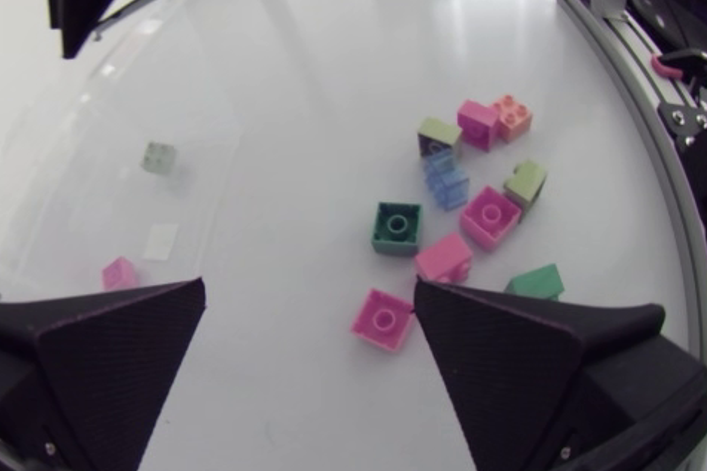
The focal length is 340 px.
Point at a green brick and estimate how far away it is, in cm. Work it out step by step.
Position in the image: (397, 231)
Endpoints: (373, 228), (419, 230)
Size in the image = sqrt((419 - 373)^2 + (230 - 228)^2) = 46 px
Real size: about 3.3 cm
Distance from the camera = focal length * real size / size in the image = 340 * 3.3 / 46 = 24.4 cm
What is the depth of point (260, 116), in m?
0.37
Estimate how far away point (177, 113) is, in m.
0.27
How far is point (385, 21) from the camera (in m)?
0.40
